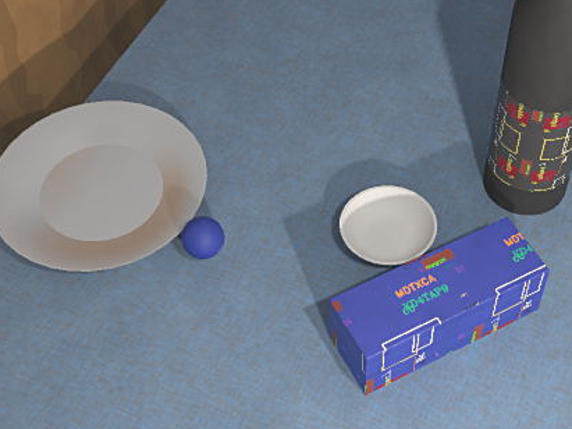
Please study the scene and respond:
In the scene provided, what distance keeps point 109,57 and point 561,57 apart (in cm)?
74.9

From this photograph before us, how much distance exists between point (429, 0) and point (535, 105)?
1.203 ft

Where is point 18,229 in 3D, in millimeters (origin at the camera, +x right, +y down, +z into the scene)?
(-268, 15, 1028)

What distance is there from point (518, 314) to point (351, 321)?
0.17 meters

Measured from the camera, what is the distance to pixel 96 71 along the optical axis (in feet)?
4.59

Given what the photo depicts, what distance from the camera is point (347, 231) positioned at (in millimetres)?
1003

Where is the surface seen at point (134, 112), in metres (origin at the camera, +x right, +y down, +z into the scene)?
(-0.165, -0.111, 1.113)

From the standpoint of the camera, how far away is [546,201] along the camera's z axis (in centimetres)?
101.1

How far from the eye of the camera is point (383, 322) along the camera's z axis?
879 millimetres

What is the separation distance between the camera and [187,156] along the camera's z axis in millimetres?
1074

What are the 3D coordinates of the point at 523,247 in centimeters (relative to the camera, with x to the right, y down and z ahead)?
(22.0, 3.0, 91.9)

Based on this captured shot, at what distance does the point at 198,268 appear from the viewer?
1007 mm

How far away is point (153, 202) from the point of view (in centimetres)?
105.4

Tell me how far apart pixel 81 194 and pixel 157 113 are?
123mm

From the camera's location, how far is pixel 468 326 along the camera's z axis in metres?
0.91

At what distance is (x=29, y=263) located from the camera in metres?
1.02
